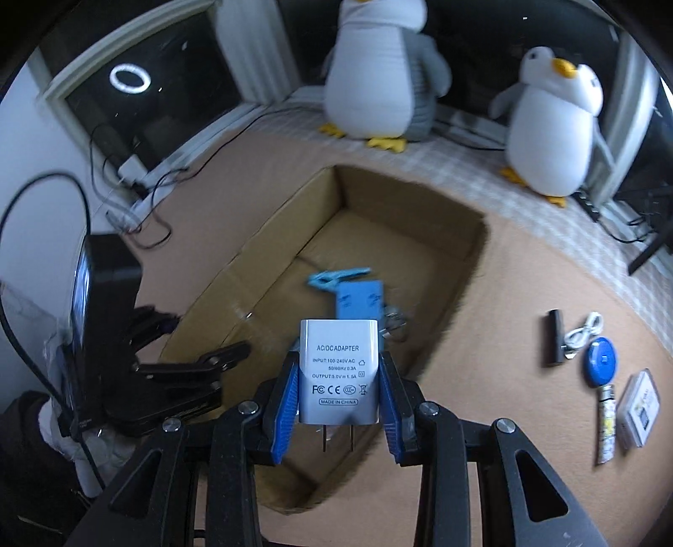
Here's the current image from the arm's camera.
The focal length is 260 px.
The way the cardboard box at (421, 242) must go, vertically in the frame, to land at the white adapter at (337, 350) is down.
Shifting the cardboard box at (421, 242) onto where the blue clothespin at (326, 280) is means going, along the camera's axes, 96 mm left, 39 mm down and 8 mm back.
Pushing the cardboard box at (421, 242) to the white adapter at (337, 350) moves it, in depth from the camera, closer
